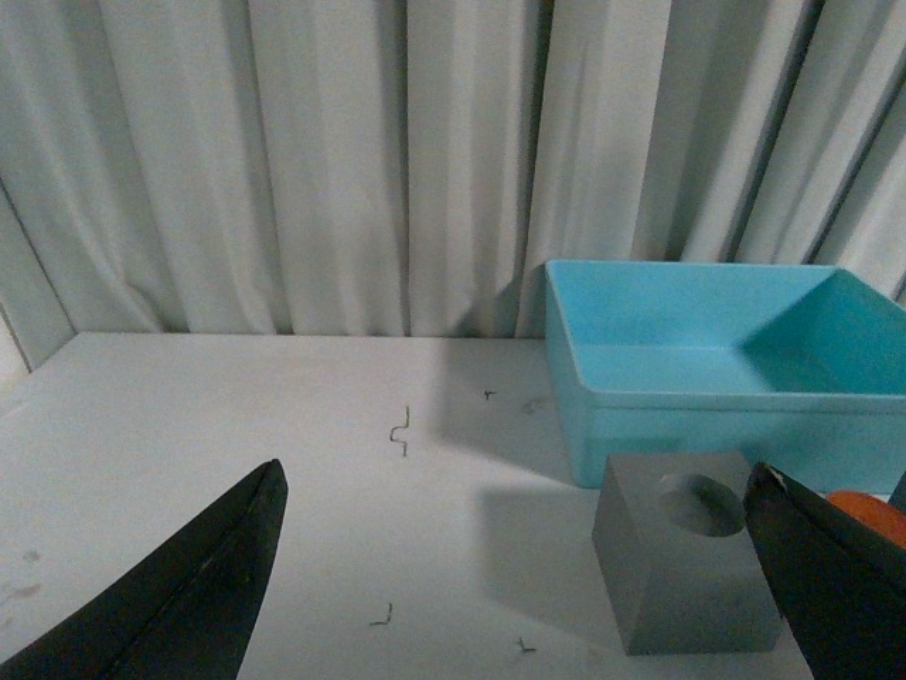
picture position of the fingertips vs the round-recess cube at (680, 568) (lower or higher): higher
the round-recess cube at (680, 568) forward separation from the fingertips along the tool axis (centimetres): 12
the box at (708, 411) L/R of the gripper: right
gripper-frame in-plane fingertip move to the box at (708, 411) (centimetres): 17 right / 17 down
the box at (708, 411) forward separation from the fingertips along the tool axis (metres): 0.24
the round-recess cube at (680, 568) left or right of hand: right
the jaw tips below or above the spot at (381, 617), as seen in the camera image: above
